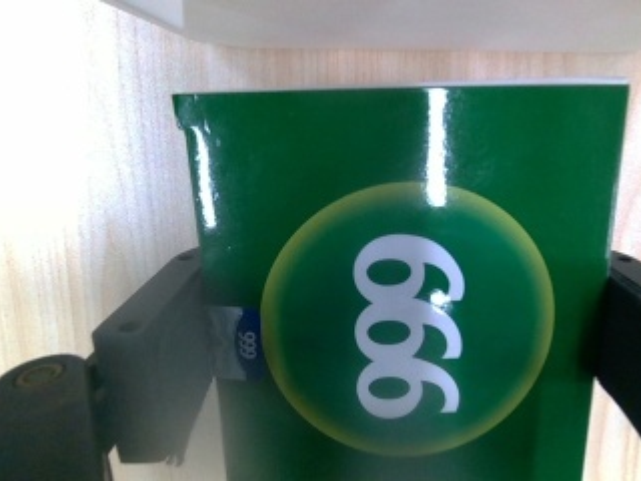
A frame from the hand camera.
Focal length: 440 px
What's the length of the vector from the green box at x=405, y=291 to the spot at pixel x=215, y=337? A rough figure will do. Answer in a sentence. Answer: The 3D distance between the green box at x=405, y=291 and the spot at pixel x=215, y=337 comes to 4 cm.
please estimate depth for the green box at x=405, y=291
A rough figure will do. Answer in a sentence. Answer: The z-distance from the camera to the green box at x=405, y=291 is 8 cm.
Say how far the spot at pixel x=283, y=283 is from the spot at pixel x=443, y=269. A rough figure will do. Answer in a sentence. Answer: distance from the spot at pixel x=283, y=283 to the spot at pixel x=443, y=269 is roughly 3 cm
